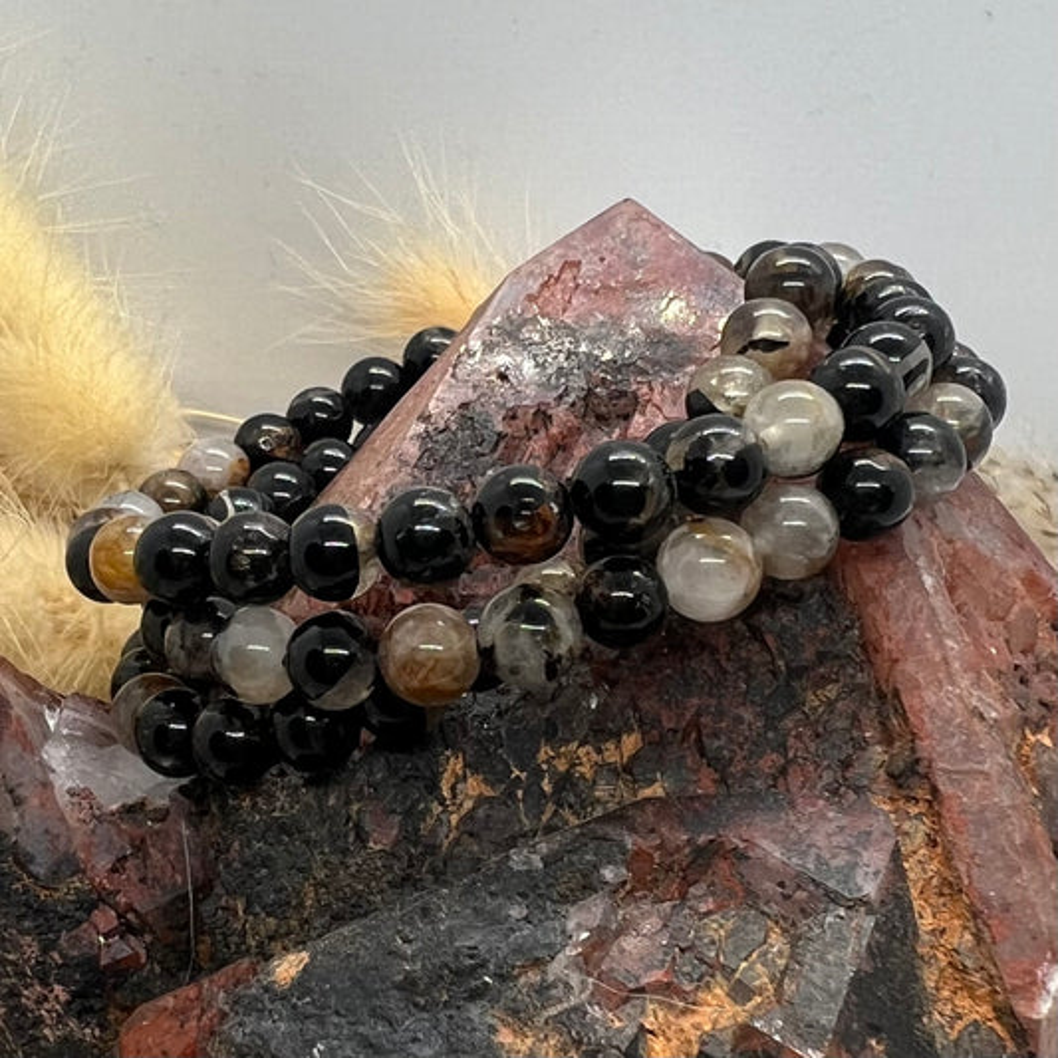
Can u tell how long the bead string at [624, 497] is approximately 7.3 cm
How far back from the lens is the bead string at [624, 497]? approximately 18.4 cm
